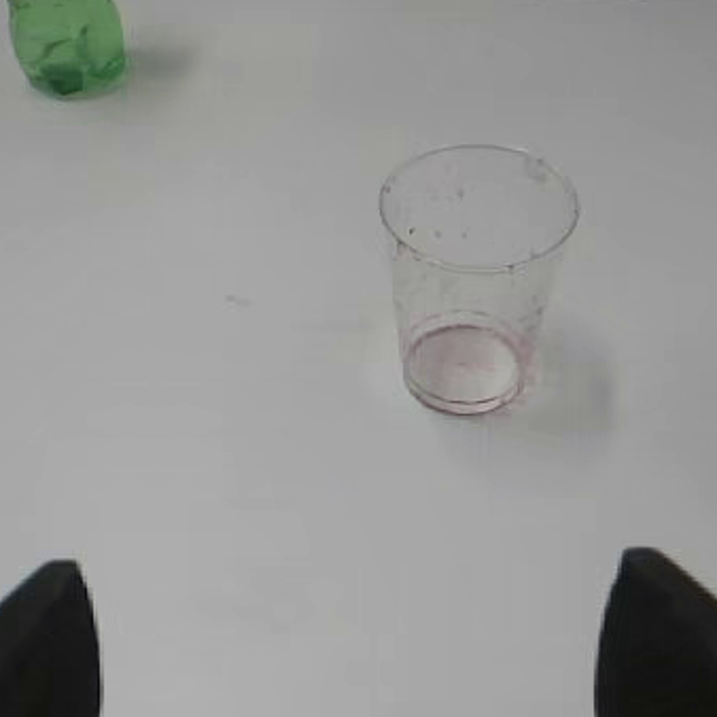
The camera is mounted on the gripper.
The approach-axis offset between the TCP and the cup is 313 mm.
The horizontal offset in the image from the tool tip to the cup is 56 mm right.
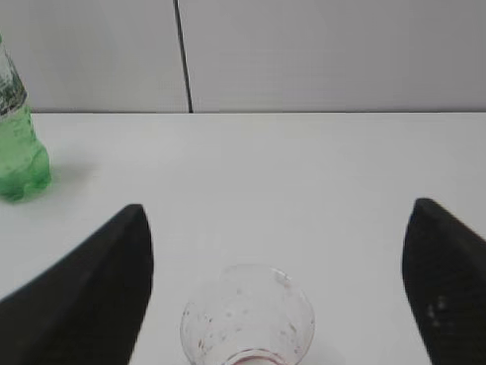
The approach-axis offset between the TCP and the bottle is 291 mm.
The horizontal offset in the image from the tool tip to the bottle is 230 mm left.
